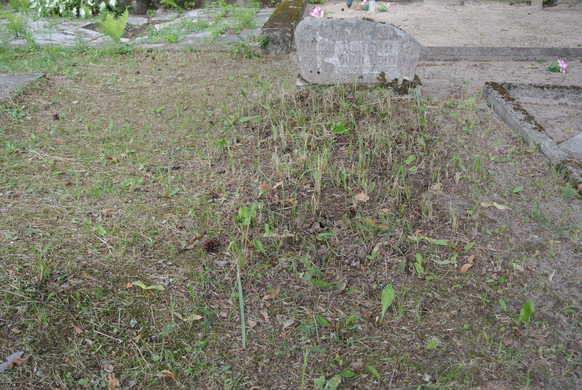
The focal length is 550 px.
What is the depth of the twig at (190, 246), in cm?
191.4
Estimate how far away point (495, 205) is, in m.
2.192
